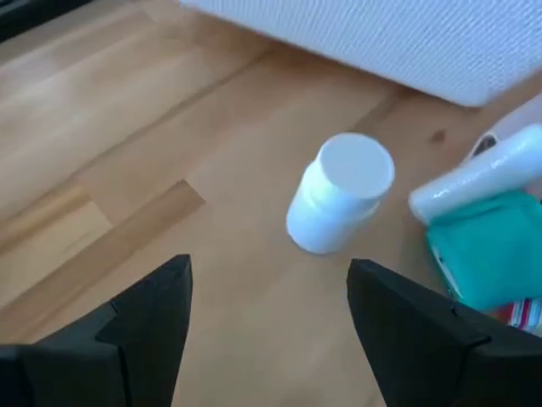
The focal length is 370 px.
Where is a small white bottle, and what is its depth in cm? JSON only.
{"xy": [348, 179], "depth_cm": 16.2}
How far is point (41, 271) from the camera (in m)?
0.21
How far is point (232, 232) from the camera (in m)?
0.22
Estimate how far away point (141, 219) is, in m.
0.23
